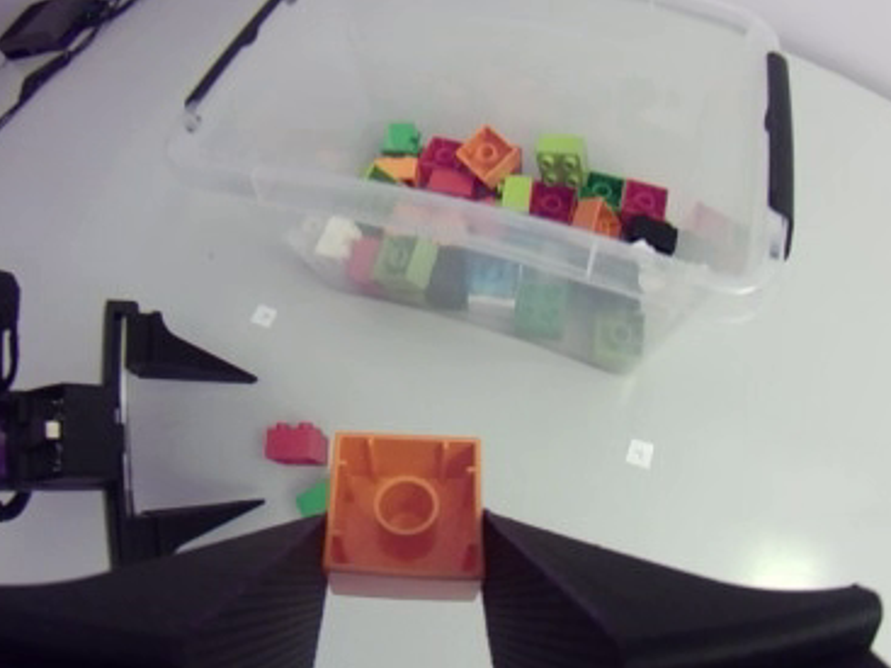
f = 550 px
Operator: If this image were split down the middle into two tiles, which tile would hold the part of the container @ (x=617, y=61), right or left?
a) left
b) right
Robot: b
Operator: After a horizontal flip of the picture, which one should I tell a viewer is the leftmost, the green brick @ (x=559, y=146) or the orange brick @ (x=401, y=528)?
a) the orange brick
b) the green brick
Robot: b
Operator: Sorting objects by depth in ascending order, with depth measured from the camera, which comes first, the orange brick @ (x=401, y=528) or the green brick @ (x=559, y=146)?
a) the orange brick
b) the green brick
Robot: a
Operator: In standard image pixel coordinates, would the check x(the green brick @ (x=559, y=146)) < x(the orange brick @ (x=401, y=528)) pass?
a) no
b) yes
Robot: a
Operator: Pulling a blind down over this picture from the top, which disappears first: the orange brick @ (x=401, y=528) or the green brick @ (x=559, y=146)?
a) the green brick
b) the orange brick
Robot: a
